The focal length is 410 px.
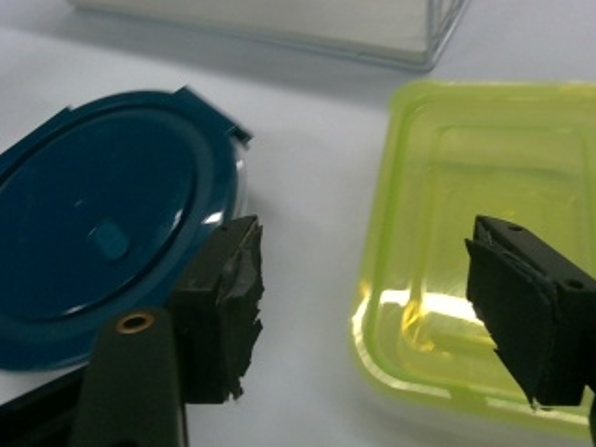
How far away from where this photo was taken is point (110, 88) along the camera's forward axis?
1.188ft

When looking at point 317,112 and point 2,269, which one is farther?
point 317,112

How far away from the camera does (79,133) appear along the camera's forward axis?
0.225 meters

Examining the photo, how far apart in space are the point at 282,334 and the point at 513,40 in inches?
9.87

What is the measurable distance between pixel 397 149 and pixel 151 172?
0.141m

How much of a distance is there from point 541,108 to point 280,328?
20.3cm

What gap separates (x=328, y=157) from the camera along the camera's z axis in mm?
263

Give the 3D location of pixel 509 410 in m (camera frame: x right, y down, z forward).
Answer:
(0.089, 0.079, 0.162)

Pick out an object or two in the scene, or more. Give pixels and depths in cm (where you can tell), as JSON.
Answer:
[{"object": "shallow yellow-green rectangular container", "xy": [516, 168], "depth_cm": 22.2}, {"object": "white wire basket rack", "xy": [310, 25]}, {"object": "dark blue clip lid", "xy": [86, 252], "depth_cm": 18.8}]

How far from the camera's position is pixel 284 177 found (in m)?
0.264

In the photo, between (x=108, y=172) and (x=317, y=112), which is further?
(x=317, y=112)

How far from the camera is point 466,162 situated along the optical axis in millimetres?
233

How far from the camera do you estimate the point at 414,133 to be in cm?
25.2

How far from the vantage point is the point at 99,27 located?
0.418 metres

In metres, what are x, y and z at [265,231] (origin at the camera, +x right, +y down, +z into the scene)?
(-0.019, 0.005, 0.247)

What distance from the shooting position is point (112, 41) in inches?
15.71

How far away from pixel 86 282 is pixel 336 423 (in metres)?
0.127
